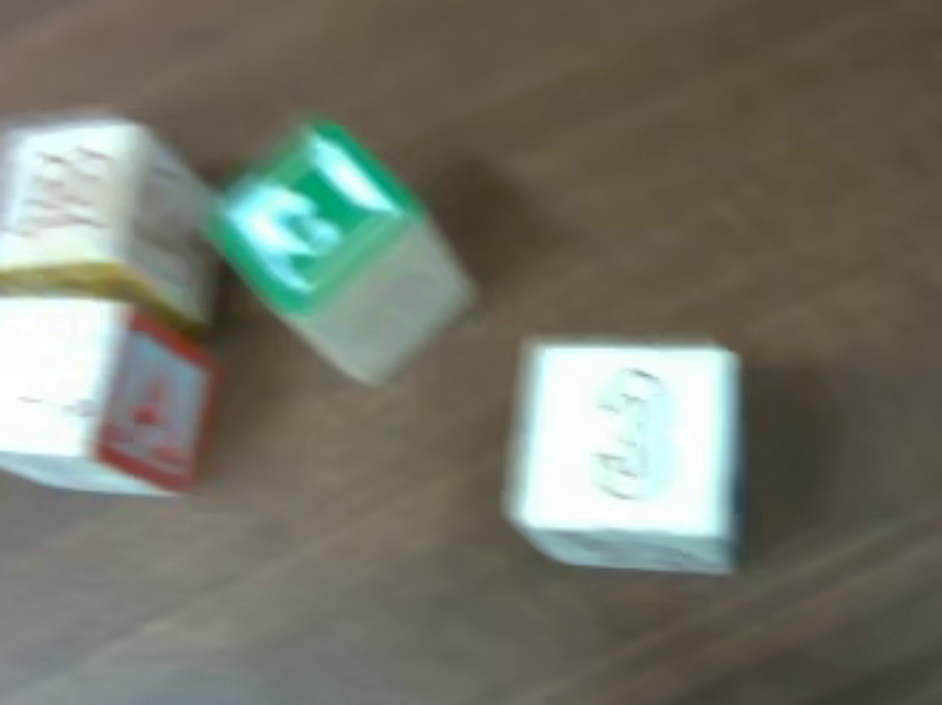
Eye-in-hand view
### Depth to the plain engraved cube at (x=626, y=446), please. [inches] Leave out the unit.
5.6

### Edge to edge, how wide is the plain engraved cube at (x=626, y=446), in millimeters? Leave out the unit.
36

